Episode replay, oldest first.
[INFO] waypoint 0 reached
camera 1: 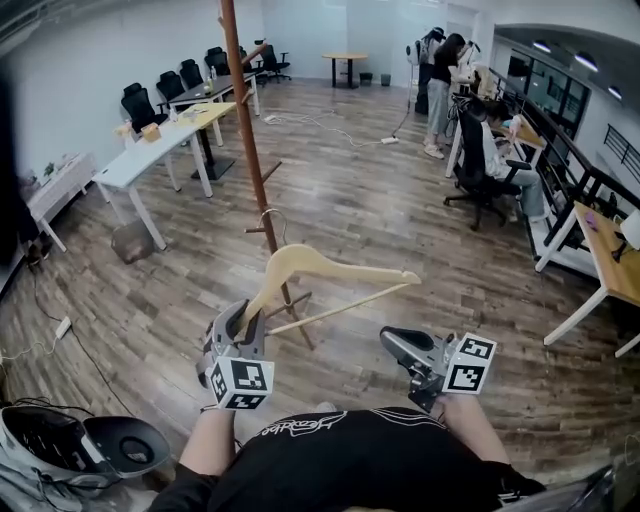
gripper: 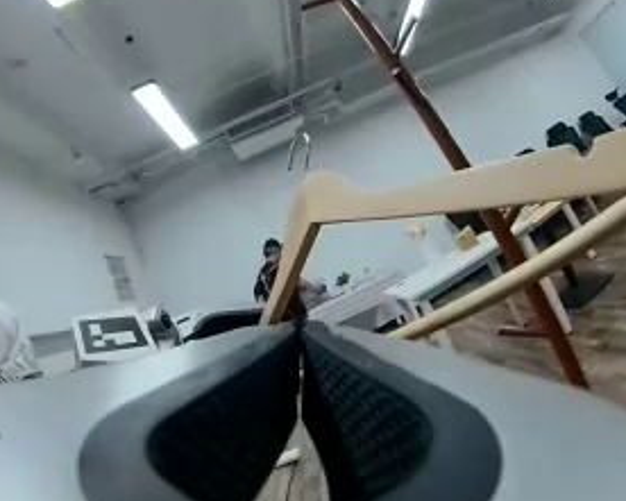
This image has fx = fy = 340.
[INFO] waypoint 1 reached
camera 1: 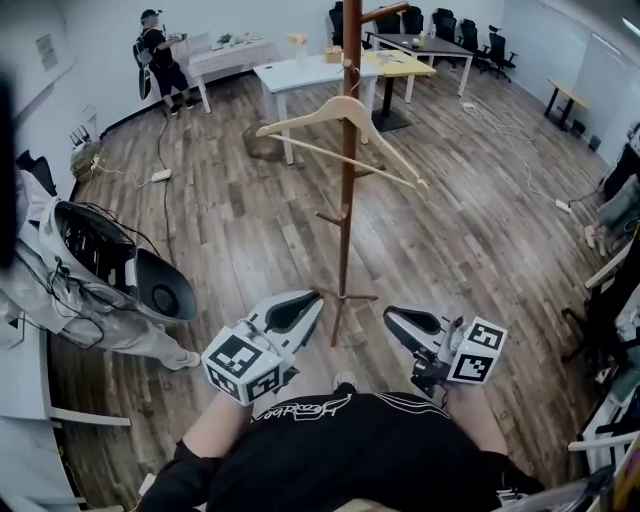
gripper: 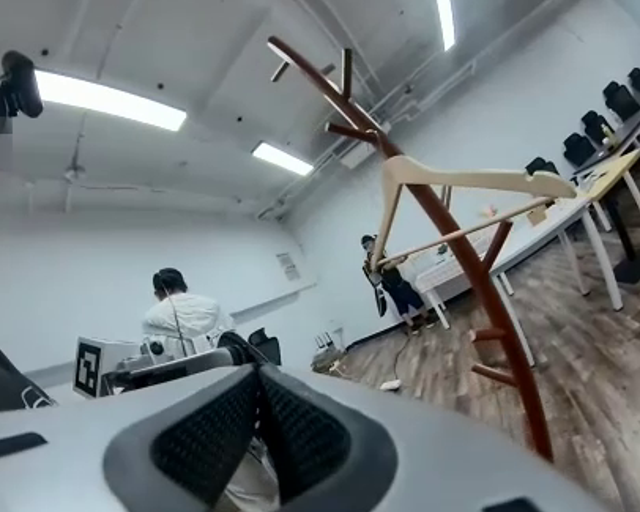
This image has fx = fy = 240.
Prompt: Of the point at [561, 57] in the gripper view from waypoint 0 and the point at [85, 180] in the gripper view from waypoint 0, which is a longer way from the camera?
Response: point at [561, 57] in the gripper view from waypoint 0

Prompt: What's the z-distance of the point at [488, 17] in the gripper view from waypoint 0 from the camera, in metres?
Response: 4.05

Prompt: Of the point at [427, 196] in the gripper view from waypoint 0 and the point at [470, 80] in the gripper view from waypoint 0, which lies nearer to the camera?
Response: point at [427, 196] in the gripper view from waypoint 0

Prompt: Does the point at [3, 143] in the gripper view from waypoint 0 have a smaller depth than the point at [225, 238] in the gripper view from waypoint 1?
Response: yes

